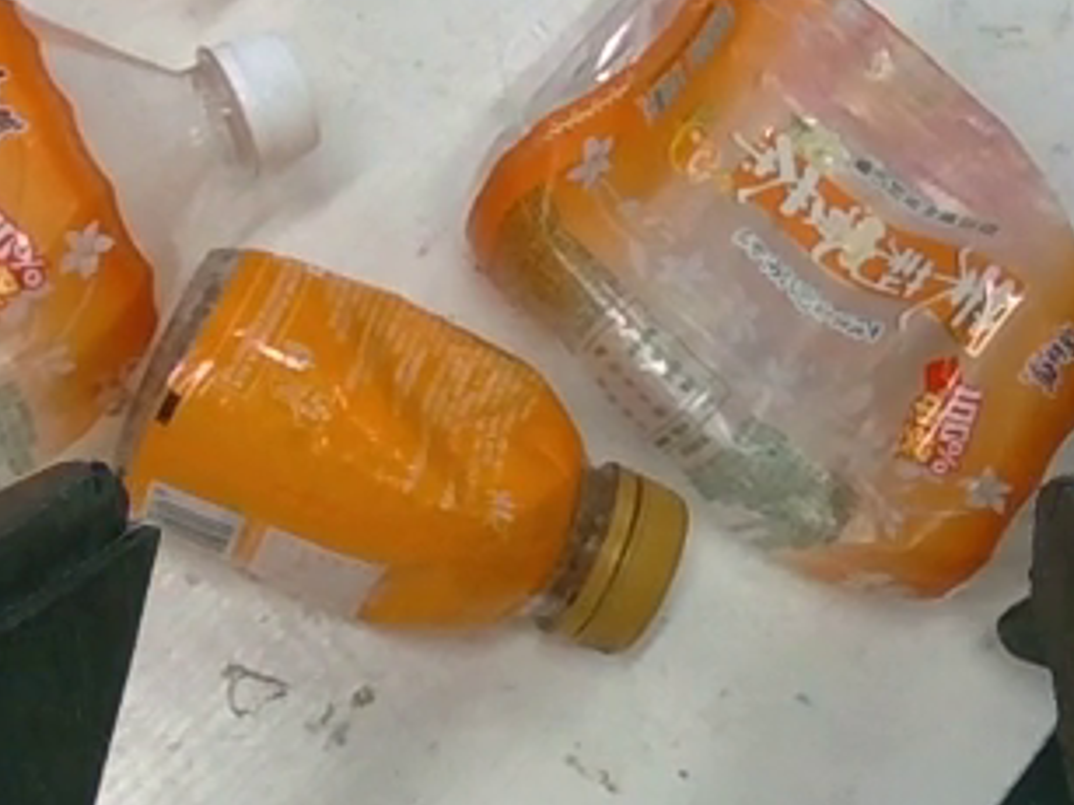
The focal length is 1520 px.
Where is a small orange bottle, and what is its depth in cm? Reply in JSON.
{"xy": [379, 488], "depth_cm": 30.0}
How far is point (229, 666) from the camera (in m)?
0.336
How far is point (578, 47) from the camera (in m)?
0.400
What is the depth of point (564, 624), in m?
0.326
